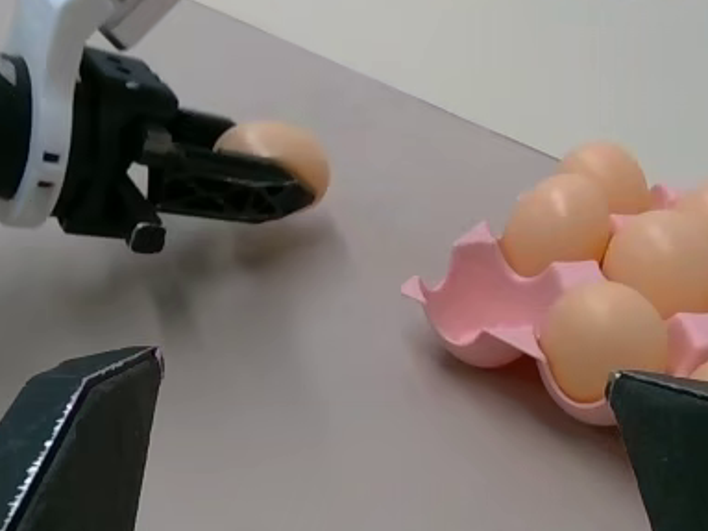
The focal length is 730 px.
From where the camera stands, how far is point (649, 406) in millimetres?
92

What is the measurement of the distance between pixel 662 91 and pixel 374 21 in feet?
0.72

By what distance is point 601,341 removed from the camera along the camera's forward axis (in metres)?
0.23

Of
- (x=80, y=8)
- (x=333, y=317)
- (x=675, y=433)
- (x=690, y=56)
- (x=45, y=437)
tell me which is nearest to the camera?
(x=45, y=437)

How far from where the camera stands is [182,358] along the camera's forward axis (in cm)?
27.6

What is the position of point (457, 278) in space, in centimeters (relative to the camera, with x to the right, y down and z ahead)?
(4.0, 0.5, 28.5)

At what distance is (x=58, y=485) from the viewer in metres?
0.06

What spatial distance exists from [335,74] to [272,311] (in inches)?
9.63

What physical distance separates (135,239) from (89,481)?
20.8 cm

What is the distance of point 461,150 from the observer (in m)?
0.42

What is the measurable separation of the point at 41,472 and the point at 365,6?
1.953ft

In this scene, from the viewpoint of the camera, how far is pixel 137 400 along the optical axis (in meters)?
0.09

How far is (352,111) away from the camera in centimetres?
45.2

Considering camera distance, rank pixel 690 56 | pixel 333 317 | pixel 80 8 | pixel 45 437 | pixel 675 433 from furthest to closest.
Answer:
1. pixel 690 56
2. pixel 333 317
3. pixel 80 8
4. pixel 675 433
5. pixel 45 437

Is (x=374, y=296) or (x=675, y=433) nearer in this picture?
(x=675, y=433)

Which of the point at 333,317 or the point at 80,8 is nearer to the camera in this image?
the point at 80,8

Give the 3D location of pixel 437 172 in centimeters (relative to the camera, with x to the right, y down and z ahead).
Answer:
(4.4, -4.9, 39.7)

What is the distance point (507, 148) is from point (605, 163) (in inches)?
4.36

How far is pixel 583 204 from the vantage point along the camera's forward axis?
0.949 feet

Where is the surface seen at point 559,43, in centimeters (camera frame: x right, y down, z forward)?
(15.2, -16.4, 56.3)

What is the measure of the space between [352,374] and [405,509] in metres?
0.06

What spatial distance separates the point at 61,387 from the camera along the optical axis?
0.07 m

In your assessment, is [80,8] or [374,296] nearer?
[80,8]
